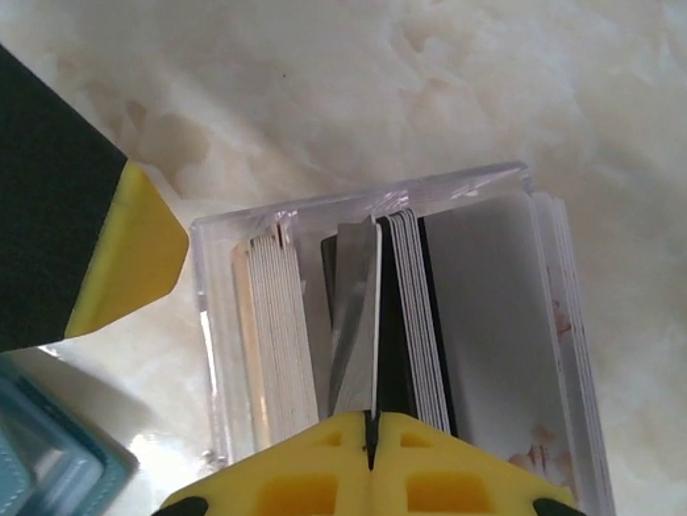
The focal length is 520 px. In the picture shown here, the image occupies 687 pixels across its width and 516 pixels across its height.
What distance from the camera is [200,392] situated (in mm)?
206

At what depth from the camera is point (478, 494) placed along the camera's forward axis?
6.8 centimetres

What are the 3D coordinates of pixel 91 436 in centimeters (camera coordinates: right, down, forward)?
(-9.7, 6.9, 20.5)

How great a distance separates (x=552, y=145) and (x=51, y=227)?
0.569 ft

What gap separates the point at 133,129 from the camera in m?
0.21

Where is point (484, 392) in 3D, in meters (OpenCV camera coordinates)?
(0.038, 0.036, 0.137)

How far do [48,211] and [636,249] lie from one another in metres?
0.19

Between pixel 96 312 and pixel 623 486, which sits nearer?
pixel 96 312

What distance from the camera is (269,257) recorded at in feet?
0.49

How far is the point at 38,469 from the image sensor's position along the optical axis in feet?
0.66

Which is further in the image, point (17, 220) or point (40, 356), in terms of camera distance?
point (40, 356)

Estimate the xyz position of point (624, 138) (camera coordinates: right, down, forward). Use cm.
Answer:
(11.0, -4.7, 19.5)

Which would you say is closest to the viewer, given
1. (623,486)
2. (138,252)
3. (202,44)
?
(138,252)

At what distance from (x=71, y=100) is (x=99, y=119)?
0.047 feet

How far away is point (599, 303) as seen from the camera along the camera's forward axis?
19.3cm

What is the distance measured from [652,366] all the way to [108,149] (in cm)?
19.6

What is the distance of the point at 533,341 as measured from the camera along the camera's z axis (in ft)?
0.42

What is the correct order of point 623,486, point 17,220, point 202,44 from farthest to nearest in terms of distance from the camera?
point 202,44 > point 623,486 > point 17,220

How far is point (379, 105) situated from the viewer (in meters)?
0.20

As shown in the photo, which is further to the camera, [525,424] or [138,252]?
[525,424]

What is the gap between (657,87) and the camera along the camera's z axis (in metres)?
0.19

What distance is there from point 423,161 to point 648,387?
12.2cm

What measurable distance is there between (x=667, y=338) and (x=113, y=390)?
0.22 metres
